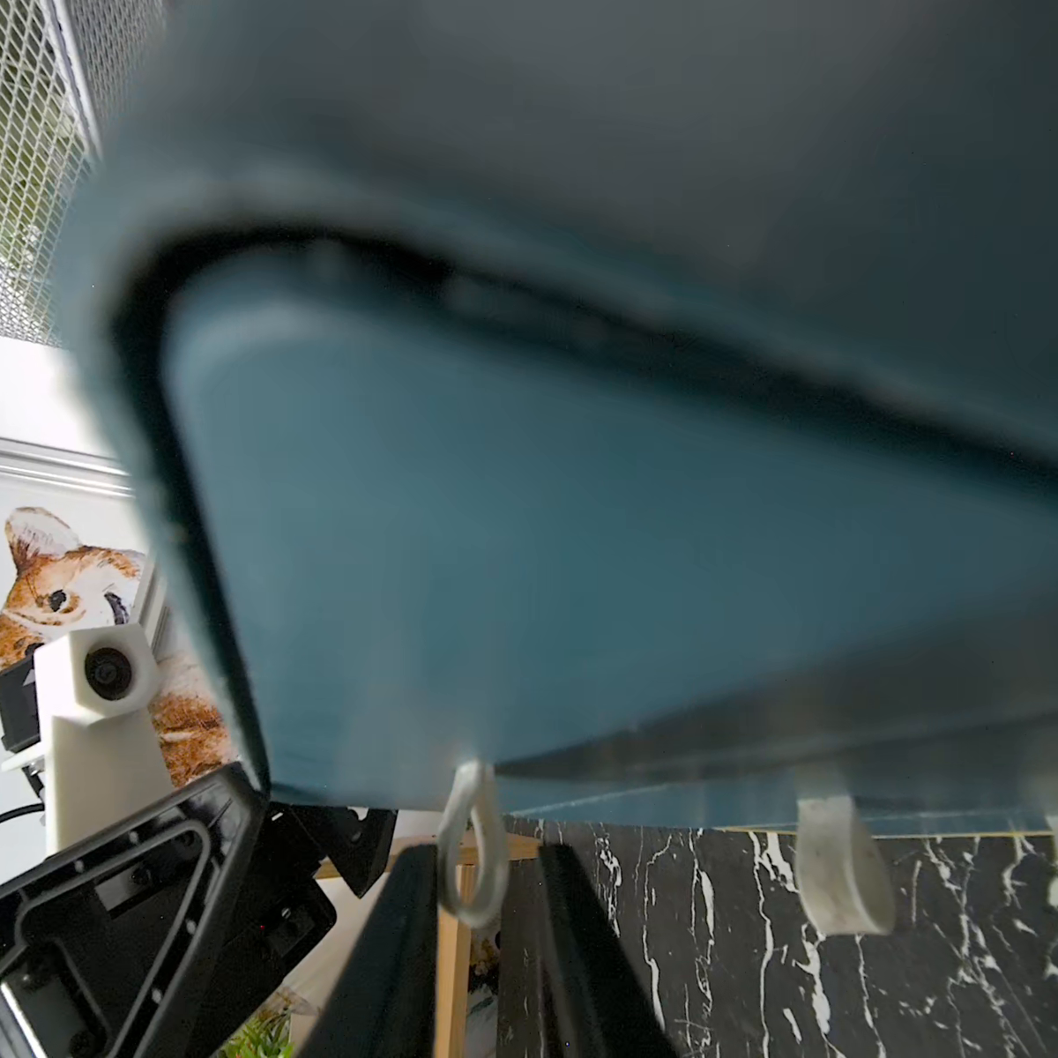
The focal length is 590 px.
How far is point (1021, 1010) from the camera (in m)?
0.18
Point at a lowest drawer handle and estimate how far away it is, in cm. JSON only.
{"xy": [487, 912], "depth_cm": 7.6}
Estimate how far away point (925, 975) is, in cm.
20.5
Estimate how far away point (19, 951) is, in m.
0.16
